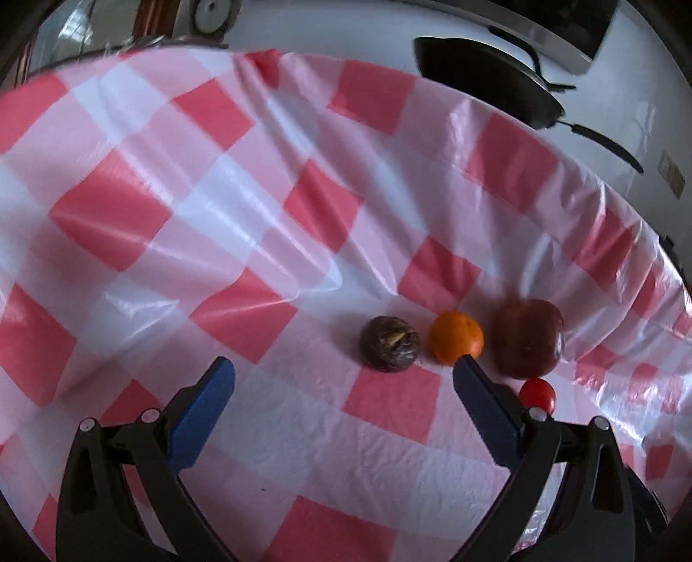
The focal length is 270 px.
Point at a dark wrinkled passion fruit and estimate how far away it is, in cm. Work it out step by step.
Pixel: (390, 344)
Edges: (382, 371), (396, 317)
Size in the image = sqrt((396 - 382)**2 + (371 - 317)**2) = 56 px
Physical size ~ 3.5 cm
Depth = focal length * physical size / size in the image = 270 * 3.5 / 56 = 16.9 cm
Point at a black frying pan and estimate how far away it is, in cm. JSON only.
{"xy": [469, 71], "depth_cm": 28.0}
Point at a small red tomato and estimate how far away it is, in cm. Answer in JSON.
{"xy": [536, 393], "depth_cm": 14.6}
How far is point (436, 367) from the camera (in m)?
0.18
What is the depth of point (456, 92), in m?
0.13
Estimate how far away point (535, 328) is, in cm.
15.7
